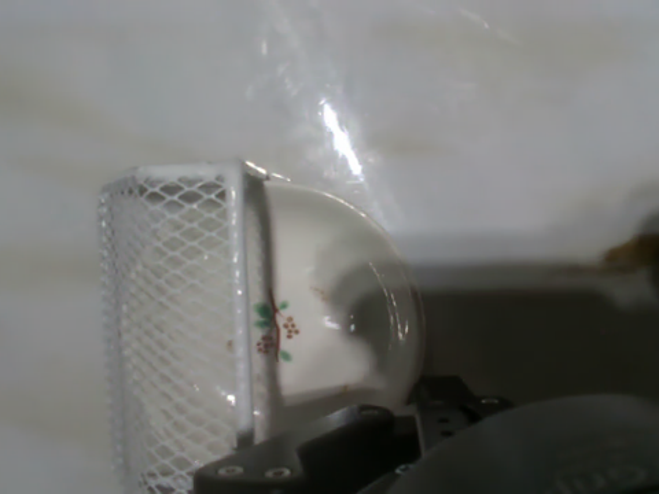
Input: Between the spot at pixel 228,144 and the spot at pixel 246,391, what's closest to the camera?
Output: the spot at pixel 246,391
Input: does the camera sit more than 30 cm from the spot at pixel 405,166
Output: no
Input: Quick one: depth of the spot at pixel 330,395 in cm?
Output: 22.8 cm
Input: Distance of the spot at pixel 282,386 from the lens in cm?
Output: 22.9 cm
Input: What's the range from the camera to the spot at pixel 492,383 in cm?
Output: 22.7 cm
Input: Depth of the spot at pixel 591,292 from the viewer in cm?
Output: 22.5 cm
